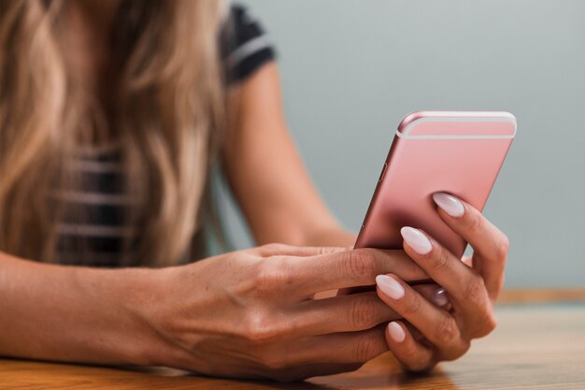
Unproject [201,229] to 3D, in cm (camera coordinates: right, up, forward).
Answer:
(-15, -6, 125)

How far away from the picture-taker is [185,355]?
560 millimetres

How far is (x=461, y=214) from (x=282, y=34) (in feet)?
4.71

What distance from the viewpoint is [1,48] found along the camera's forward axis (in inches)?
42.9

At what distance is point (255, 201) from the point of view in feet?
3.98

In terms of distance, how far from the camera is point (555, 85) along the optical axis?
6.51 feet

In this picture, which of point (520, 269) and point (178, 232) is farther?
point (520, 269)

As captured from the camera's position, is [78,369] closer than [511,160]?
Yes

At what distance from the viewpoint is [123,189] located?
1.18 meters

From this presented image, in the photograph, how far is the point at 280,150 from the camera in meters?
1.22

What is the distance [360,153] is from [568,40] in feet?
2.16

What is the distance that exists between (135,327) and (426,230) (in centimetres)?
24

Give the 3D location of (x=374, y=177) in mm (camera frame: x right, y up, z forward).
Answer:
(215, 47, 1936)

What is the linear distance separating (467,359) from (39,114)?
71 centimetres

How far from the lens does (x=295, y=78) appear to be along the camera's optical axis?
1.88 m

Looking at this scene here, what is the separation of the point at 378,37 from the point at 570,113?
0.56 meters

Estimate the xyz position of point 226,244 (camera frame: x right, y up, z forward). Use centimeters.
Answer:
(-11, -8, 123)

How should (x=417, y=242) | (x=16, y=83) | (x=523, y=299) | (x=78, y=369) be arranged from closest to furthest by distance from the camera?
(x=417, y=242) < (x=78, y=369) < (x=16, y=83) < (x=523, y=299)

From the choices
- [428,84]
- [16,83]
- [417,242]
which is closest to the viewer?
[417,242]

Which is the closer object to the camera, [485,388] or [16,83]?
[485,388]

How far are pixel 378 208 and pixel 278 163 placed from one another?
72 centimetres

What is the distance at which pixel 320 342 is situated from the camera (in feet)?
1.71

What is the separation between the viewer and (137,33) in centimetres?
123
